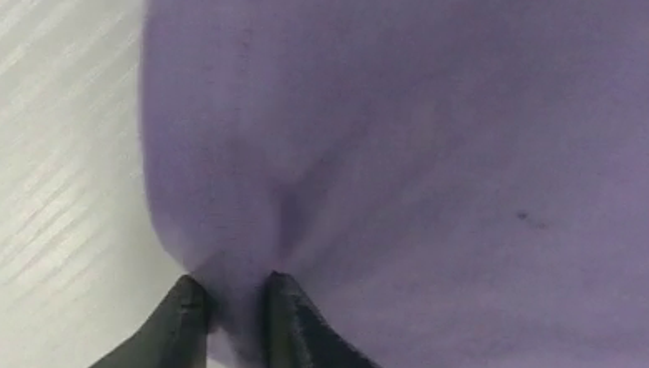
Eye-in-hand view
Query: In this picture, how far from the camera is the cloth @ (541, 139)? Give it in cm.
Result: 15.1
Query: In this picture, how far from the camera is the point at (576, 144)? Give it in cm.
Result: 15.3
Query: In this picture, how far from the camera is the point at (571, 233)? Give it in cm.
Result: 16.0
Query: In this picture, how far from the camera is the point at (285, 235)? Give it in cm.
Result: 15.0
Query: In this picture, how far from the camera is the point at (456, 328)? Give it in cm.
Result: 16.5
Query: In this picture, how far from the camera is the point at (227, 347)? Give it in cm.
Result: 15.8
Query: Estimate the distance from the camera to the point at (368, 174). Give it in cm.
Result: 14.8
